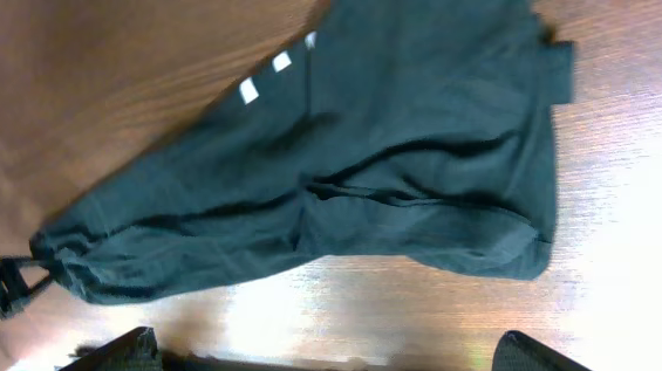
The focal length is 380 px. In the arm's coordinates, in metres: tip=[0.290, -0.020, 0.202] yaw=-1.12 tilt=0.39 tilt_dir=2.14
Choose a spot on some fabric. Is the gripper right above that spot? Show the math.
Fabric: pixel (381, 157)
Going straight down, the gripper lands at: (441, 135)
Offset right in the picture ≈ -0.042 m
Offset up in the picture ≈ -0.022 m
Picture right, in the arm's axes = (cos(yaw), sin(yaw)) = (cos(-1.12), sin(-1.12)) = (0.436, -0.900)
Picture up, in the arm's axes = (-sin(yaw), cos(yaw)) = (0.900, 0.436)
Move = offset right * picture right + offset up * picture up = -0.042 * (0.436, -0.900) + (-0.022) * (0.900, 0.436) = (-0.038, 0.028) m
Goal = tip + move = (0.290, -0.020) + (-0.038, 0.028) = (0.252, 0.008) m
Distance to move = sqrt((-0.038)^2 + 0.028^2) = 0.047 m
Lined up (within 0.02 m)? 0.047 >= 0.02, so no
